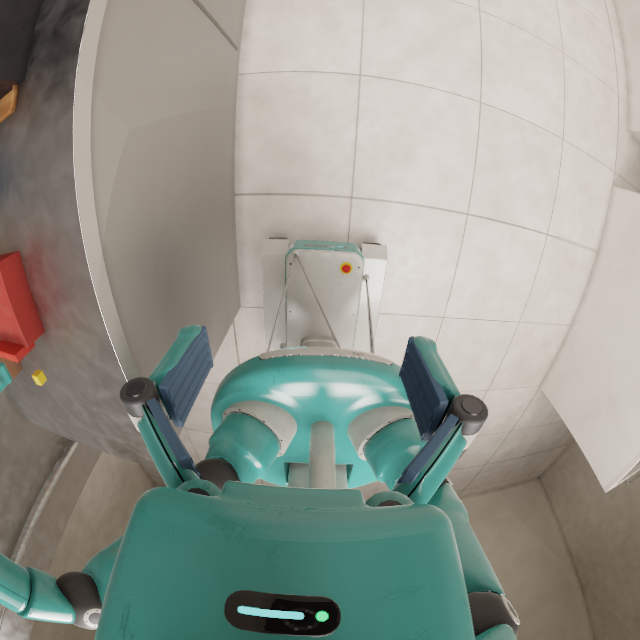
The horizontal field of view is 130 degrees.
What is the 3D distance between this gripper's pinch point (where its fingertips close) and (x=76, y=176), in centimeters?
42.4

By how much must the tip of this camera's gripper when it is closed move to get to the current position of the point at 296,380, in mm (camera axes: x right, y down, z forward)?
(-38, 99, 386)

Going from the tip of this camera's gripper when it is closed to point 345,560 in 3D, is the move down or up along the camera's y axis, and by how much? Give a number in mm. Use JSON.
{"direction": "down", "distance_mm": 28}

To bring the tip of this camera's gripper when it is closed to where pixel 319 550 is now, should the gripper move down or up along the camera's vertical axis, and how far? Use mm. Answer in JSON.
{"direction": "down", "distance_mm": 26}

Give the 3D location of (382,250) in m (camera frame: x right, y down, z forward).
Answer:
(0.253, -0.281, 1.100)

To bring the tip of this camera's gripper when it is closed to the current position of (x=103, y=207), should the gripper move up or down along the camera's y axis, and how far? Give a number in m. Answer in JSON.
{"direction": "up", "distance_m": 0.207}

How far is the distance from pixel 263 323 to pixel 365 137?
3.296 feet

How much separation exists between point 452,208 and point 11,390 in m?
1.905

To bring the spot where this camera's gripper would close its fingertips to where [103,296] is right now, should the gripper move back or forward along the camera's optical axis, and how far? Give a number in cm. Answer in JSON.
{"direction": "forward", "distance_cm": 23.5}

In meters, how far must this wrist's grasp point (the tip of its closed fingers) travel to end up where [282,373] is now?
0.399

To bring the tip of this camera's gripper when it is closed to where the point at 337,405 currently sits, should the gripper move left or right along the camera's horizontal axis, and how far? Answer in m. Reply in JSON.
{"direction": "right", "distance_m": 0.042}

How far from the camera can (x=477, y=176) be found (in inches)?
40.42

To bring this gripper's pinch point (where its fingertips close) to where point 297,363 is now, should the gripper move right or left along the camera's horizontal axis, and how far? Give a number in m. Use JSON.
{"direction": "left", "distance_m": 0.036}

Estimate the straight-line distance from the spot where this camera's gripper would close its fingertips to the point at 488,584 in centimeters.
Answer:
30.2

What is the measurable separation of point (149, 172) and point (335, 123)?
0.799 metres

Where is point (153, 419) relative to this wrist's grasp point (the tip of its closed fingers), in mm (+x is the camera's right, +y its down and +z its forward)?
(-48, 17, -58)

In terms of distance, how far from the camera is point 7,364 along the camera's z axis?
1.311ft

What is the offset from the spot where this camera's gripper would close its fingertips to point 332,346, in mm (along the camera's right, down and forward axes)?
(58, 93, 1018)

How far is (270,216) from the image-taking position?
3.786 feet

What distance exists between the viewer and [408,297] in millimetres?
1344
